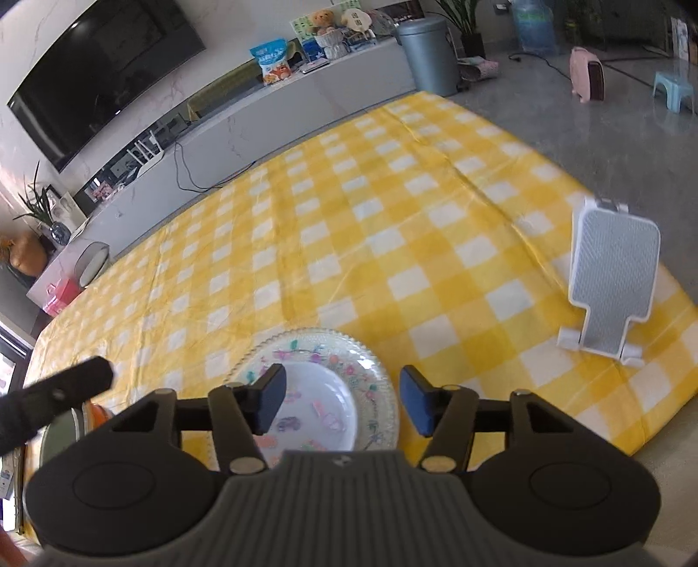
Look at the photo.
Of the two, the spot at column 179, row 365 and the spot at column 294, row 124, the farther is the spot at column 294, row 124.
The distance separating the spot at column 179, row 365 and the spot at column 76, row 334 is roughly 15.4in.
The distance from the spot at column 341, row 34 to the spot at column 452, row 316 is 67.3in.
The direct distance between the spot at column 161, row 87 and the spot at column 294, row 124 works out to 32.1in.
